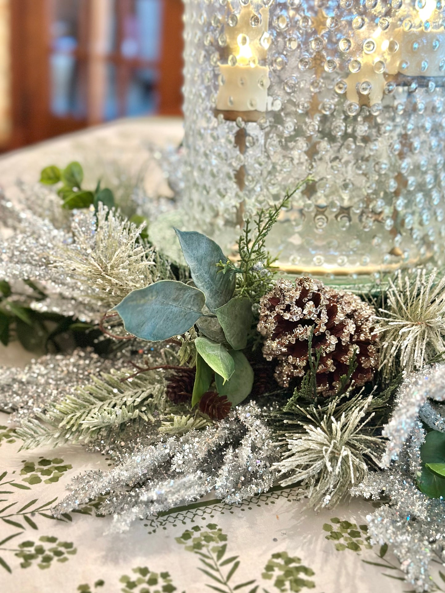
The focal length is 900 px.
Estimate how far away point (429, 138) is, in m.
0.593
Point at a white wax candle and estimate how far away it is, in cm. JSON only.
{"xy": [242, 88], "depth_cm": 58.4}
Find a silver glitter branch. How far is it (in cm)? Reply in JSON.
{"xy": [183, 470], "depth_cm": 49.2}
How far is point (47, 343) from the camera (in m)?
0.667
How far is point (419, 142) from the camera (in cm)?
58.9
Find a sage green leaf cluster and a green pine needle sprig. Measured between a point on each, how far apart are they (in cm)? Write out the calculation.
Sage green leaf cluster: pixel (201, 312), depth ≈ 50.1 cm
Green pine needle sprig: pixel (97, 410), depth ≈ 52.7 cm
Offset across the image ≈ 8.5 cm
Depth offset = 52.7 − 50.1 = 2.6 cm
Distance = √(offset across the image² + depth offset²) = √(8.5² + 2.6²) = 8.9 cm
